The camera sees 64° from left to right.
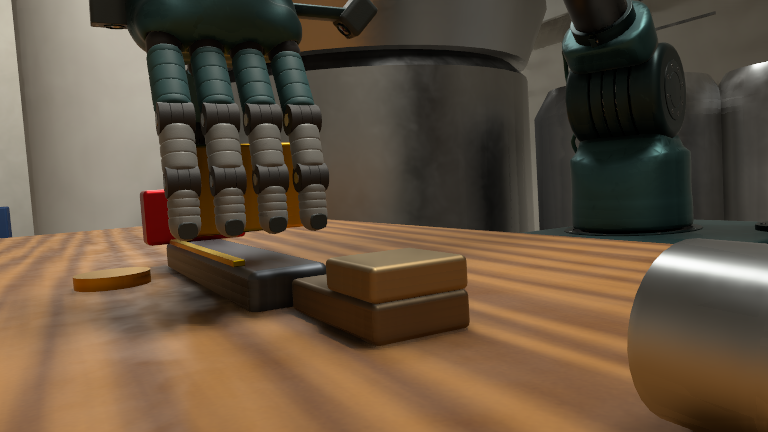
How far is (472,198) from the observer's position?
164.3cm

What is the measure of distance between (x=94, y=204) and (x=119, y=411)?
105.12 inches

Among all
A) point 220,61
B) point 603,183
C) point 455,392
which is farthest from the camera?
point 603,183

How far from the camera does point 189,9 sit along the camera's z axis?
32.8cm

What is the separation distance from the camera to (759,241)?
25.47 inches

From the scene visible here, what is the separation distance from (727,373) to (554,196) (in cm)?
148.5

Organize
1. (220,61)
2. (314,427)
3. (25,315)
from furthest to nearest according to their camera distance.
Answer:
1. (25,315)
2. (220,61)
3. (314,427)

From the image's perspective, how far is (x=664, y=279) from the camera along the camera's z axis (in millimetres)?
144

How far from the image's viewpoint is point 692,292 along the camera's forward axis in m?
0.137

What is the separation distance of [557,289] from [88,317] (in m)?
0.275

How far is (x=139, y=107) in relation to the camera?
264.1 cm

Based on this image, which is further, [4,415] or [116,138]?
[116,138]

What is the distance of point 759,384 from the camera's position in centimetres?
12.0

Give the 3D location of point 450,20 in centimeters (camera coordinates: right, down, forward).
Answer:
(17.1, -50.2, 156.6)

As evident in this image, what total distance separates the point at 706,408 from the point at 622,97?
70.8 centimetres

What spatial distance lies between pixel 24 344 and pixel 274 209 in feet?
0.455

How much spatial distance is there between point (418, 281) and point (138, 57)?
8.855ft

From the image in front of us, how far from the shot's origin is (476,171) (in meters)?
1.649

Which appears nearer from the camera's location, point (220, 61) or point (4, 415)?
point (4, 415)

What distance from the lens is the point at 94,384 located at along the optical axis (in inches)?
9.07

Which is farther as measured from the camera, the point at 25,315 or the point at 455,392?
the point at 25,315

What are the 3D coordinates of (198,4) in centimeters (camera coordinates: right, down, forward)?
(-10.0, -11.4, 32.9)

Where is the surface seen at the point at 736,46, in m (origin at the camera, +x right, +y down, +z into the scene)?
(1.761, -0.847, 3.049)
